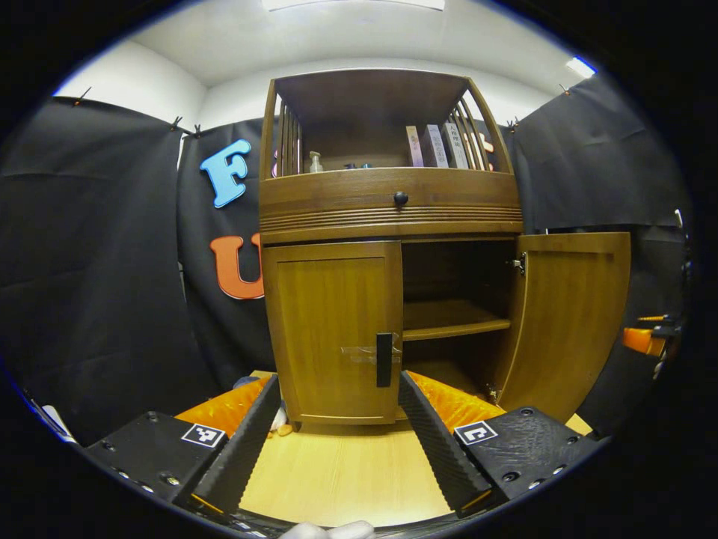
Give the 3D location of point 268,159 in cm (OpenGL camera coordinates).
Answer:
(-18.8, 26.8, -43.2)

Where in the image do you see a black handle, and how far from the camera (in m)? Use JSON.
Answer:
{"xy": [384, 358], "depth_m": 0.431}

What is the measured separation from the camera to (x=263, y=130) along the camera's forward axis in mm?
418

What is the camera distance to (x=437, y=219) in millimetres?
413

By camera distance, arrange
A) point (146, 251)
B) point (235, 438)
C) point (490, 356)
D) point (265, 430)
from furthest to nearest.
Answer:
point (146, 251) > point (490, 356) > point (265, 430) > point (235, 438)

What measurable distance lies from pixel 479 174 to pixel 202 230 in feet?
3.267

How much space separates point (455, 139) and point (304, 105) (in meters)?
0.475

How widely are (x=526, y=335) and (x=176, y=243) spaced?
46.72 inches

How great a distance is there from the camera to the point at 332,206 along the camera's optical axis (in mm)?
417

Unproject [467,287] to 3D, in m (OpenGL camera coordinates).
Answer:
(0.349, -0.065, -0.714)

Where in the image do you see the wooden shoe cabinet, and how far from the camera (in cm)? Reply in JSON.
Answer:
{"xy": [391, 210], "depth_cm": 41.5}

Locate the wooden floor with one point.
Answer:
[346,471]

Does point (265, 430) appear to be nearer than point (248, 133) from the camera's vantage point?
Yes

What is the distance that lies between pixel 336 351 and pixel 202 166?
1.050m

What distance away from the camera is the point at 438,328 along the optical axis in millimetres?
459

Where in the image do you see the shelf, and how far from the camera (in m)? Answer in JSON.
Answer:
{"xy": [455, 329], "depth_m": 0.442}

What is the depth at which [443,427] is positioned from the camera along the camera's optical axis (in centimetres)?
7.9

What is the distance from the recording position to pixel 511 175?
0.399 m

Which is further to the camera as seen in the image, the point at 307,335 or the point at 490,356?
the point at 490,356

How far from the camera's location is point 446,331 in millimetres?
435

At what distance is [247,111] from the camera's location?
2.825 feet
